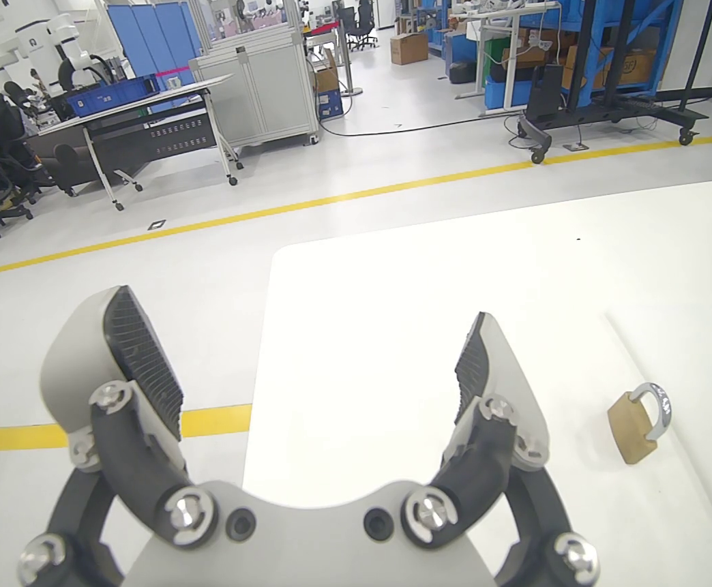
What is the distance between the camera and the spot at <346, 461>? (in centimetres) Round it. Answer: 28
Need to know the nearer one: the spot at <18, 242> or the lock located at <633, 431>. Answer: lock located at <633, 431>
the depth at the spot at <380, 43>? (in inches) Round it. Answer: 219
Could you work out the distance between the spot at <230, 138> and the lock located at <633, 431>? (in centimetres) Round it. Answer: 296
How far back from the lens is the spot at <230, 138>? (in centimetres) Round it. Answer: 256
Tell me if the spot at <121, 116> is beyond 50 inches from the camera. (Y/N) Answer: Y
